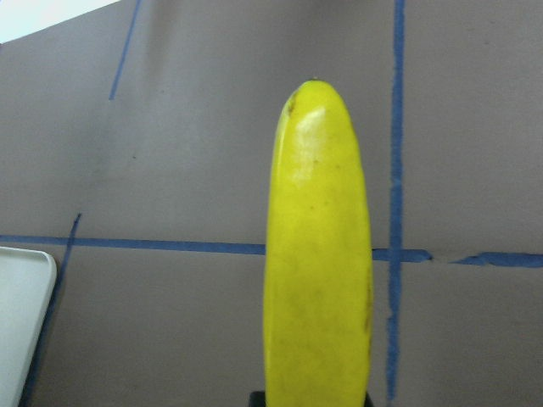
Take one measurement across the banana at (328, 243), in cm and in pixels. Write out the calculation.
Actual span ≈ 3.3 cm
Opposite edges: (266, 243), (370, 243)
Span in pixels = 370 - 266 = 104 px
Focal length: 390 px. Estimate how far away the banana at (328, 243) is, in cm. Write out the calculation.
Distance from the camera = focal length * actual span / span in pixels = 390 * 3.3 / 104 = 12.4 cm
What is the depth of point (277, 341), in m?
0.121
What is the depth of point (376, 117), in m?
0.360
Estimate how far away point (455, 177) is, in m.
0.312
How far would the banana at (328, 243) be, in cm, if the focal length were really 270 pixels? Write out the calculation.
Distance from the camera = focal length * actual span / span in pixels = 270 * 3.3 / 104 = 8.6 cm
